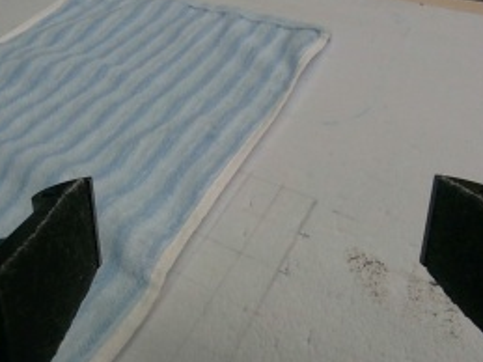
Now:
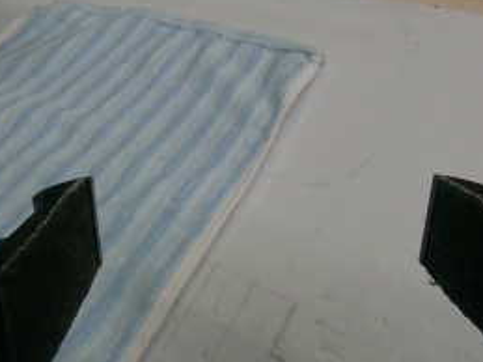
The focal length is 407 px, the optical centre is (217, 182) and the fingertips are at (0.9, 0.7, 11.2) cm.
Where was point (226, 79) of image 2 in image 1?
[250, 47]
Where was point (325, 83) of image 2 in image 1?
[332, 54]
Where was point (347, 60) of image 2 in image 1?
[349, 39]
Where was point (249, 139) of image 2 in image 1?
[272, 90]
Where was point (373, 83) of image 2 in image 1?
[372, 54]
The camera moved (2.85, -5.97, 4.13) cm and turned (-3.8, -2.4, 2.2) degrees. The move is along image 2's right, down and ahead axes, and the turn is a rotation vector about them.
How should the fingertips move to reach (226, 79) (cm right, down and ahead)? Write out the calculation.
Match in image 1: (250, 47)
Lens distortion: small
Corrected for the turn = (250, 47) rotated by (3.8, 2.4, -2.2) degrees = (262, 14)
Parallax in y = 14 - 79 = -65 px
Pixels from centre = 14 - 182 = -168 px
Depth = (focal length * move down - pixels from centre * move ahead) / parallax = (407 * (-5.97) - (-168) * 4.13) / (-65) = (-2429.79 - (-693.84)) / (-65) = -1735.95 / (-65) = 26.7 cm
Right of the camera = (x - centre x) * depth / focal length = (226 - 217) * 26.7 / 407 = 0.6 cm
Down from the camera = (y - centre y) * depth / focal length = (79 - 182) * 26.7 / 407 = -6.8 cm
From the fingertips = (right, down, depth) - fingertips = (0.6, -6.8, 26.7) - (0.9, 0.7, 11.2) = (-0.3, -7.5, 15.5) cm
Between the fingers? no
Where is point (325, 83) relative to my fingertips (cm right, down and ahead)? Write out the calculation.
Match in image 1: (332, 54)
Lens distortion: small
Corrected for the turn = (332, 54) rotated by (3.8, 2.4, -2.2) degrees = (348, 17)
Parallax in y = 17 - 83 = -66 px
Pixels from centre = 17 - 182 = -165 px
Depth = (focal length * move down - pixels from centre * move ahead) / parallax = (407 * (-5.97) - (-165) * 4.13) / (-66) = (-2429.79 - (-681.45)) / (-66) = -1748.34 / (-66) = 26.5 cm
Right of the camera = (x - centre x) * depth / focal length = (325 - 217) * 26.5 / 407 = 7.0 cm
Down from the camera = (y - centre y) * depth / focal length = (83 - 182) * 26.5 / 407 = -6.4 cm
From the fingertips = (right, down, depth) - fingertips = (7.0, -6.4, 26.5) - (0.9, 0.7, 11.2) = (6.1, -7.1, 15.3) cm
Between the fingers? no
